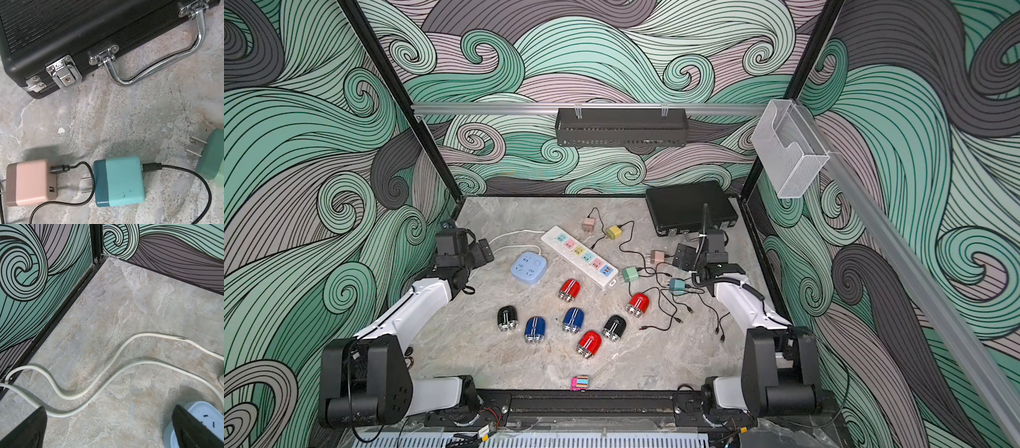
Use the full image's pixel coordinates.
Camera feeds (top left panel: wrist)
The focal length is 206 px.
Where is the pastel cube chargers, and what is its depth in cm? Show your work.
Location: (120, 180)
Edge pixels: (96, 184), (142, 180)
Size in pixels = sqrt((142 - 96)**2 + (184 - 180)**2) = 46 px
Actual size ~ 4.2 cm
Distance from the camera = focal length * actual size / size in pixels = 206 * 4.2 / 46 = 18.8 cm
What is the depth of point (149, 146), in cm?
21.5
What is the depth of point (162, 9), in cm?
20.8
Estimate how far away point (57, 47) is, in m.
0.198
